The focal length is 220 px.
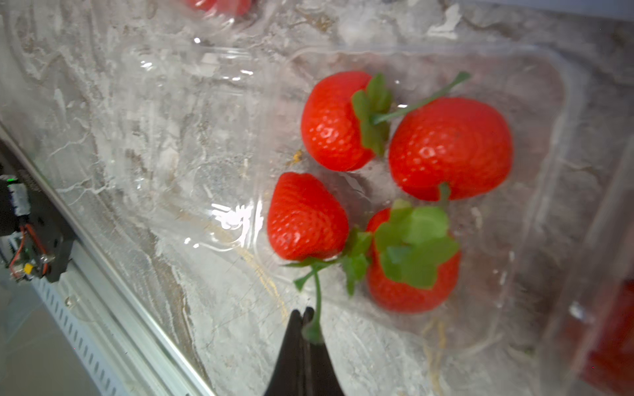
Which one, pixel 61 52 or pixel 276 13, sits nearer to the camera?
pixel 276 13

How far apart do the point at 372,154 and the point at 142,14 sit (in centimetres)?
20.8

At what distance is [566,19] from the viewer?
3.36 inches

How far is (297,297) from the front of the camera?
0.459 ft

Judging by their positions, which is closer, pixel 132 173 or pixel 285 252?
pixel 285 252

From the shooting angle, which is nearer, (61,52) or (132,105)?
(132,105)

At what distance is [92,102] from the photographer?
207mm

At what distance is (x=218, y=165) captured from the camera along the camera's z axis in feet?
0.511

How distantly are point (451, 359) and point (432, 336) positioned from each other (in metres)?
0.012

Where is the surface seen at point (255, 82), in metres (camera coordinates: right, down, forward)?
(-0.031, -0.066, 0.139)

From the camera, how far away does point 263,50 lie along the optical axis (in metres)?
0.136

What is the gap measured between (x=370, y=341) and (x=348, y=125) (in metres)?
0.111

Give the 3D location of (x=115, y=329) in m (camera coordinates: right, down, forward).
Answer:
(-0.189, 0.126, 0.222)

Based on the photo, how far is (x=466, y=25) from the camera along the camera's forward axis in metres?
0.097

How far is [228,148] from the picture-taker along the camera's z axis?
151 millimetres

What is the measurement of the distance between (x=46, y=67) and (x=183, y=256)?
0.252 meters

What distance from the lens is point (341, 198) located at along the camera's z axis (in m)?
0.124
